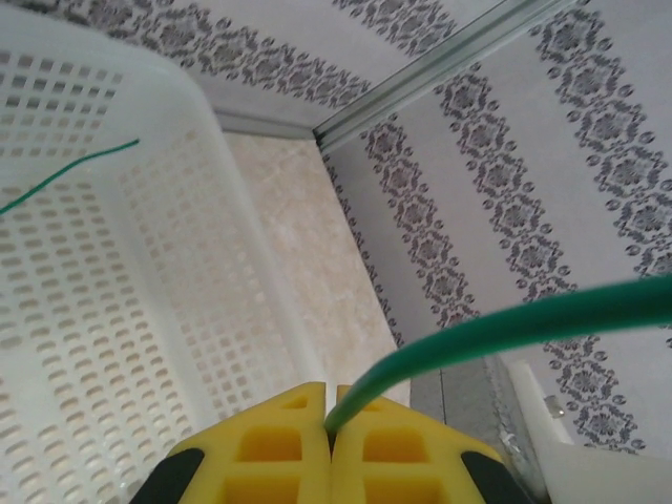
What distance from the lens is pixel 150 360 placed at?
300 mm

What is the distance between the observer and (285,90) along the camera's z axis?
0.517 m

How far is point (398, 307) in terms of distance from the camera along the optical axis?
0.672 meters

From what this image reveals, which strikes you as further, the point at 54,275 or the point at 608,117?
the point at 608,117

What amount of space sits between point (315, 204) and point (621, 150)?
0.377m

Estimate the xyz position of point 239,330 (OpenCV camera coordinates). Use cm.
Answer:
(-6.2, 5.2, 28.8)

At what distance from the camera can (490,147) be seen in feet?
1.844

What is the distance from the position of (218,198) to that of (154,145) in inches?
2.57

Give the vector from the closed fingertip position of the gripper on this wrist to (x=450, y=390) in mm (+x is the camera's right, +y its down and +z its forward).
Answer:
(29, -2, 6)

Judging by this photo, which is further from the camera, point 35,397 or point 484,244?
point 484,244

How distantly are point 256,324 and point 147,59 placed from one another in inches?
7.39

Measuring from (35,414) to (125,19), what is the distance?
0.937 feet

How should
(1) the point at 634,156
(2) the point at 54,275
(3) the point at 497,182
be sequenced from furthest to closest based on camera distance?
(3) the point at 497,182, (1) the point at 634,156, (2) the point at 54,275

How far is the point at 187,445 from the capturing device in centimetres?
6.6

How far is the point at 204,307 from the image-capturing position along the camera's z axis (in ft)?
0.975

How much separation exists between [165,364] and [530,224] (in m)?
0.478

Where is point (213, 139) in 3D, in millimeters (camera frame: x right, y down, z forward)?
(-81, -81, 288)

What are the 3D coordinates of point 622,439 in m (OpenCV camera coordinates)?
(0.380, 0.239, 0.530)

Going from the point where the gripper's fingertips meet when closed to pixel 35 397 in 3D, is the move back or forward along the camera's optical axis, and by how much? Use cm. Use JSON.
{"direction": "forward", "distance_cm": 14.5}

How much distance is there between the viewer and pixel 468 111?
0.570 meters

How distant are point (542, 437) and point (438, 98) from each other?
58.6cm

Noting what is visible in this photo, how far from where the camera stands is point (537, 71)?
51.8 cm

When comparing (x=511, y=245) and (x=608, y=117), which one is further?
(x=511, y=245)

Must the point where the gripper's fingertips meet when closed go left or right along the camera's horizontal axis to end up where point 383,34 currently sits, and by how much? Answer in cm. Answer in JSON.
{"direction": "right", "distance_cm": 6.3}

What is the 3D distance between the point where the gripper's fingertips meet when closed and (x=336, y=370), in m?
0.393

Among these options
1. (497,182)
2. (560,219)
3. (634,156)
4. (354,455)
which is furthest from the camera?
(497,182)

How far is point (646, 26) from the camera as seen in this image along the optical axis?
45.5 cm
